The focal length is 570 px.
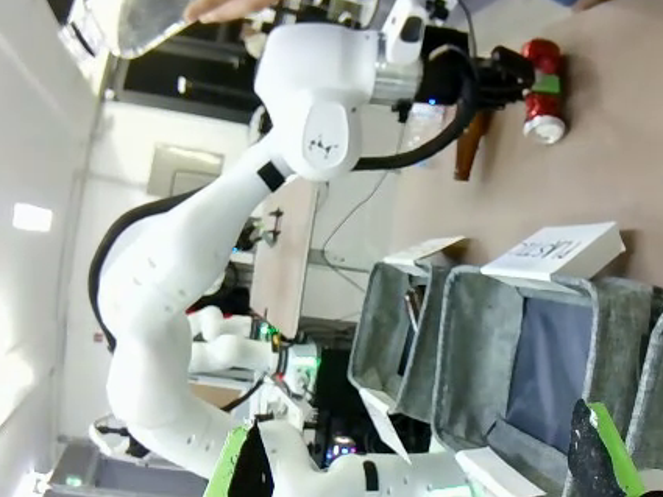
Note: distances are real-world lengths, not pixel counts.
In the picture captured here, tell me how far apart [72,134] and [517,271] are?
5148 millimetres

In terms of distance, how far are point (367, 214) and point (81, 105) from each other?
3822mm

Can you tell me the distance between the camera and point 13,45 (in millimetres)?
3026

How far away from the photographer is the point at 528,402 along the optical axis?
62.9 centimetres

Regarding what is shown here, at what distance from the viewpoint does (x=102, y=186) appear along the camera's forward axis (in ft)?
17.928

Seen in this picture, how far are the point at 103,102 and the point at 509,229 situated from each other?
560.0 cm

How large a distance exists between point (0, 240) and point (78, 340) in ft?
7.510

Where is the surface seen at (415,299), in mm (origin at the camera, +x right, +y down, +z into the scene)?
(144, 88, 961)

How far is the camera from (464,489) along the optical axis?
0.919 meters

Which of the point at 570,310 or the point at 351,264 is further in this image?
the point at 351,264

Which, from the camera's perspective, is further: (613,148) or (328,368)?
(328,368)

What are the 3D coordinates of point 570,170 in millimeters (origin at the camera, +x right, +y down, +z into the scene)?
(283, -98, 636)

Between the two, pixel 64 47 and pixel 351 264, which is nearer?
pixel 351 264

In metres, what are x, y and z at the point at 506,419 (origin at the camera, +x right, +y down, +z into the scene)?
(0.215, 0.212, 0.657)

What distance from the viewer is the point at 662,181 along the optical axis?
1.595 feet

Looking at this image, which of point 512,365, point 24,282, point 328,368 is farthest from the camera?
point 24,282

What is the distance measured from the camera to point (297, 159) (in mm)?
601

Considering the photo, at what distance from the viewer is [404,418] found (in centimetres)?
79.6

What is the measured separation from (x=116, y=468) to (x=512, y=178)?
5527 mm

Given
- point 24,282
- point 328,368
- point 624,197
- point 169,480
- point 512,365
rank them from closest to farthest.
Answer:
1. point 624,197
2. point 512,365
3. point 328,368
4. point 24,282
5. point 169,480

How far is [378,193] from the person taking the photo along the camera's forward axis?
2.480m

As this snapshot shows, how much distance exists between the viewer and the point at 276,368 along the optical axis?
82.26 inches

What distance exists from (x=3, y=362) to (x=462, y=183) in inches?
148.59
